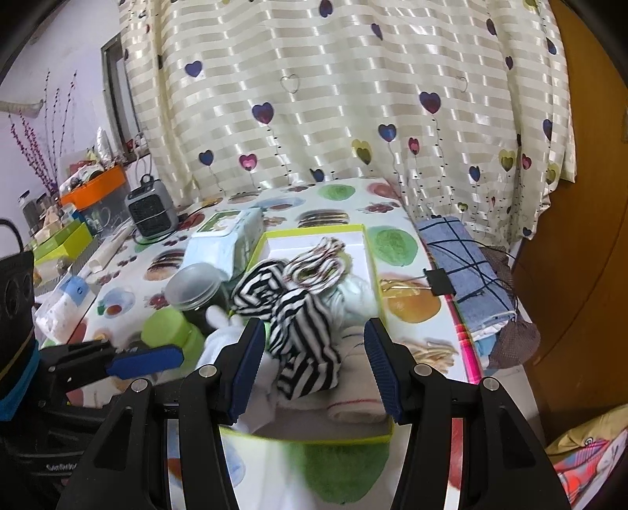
[INFO] camera range to the tray at pixel (373, 270) (centimetres): 27.2
[INFO] closest to lens, the folded towel at pixel (353, 400) or the striped cloth at pixel (302, 333): folded towel
[INFO] range the spot at pixel (487, 192) to the folded towel at pixel (353, 400) (centimetres): 75.0
[INFO] the spot at pixel (279, 120)-the spot at pixel (205, 188) closer to camera: spot at pixel (279, 120)
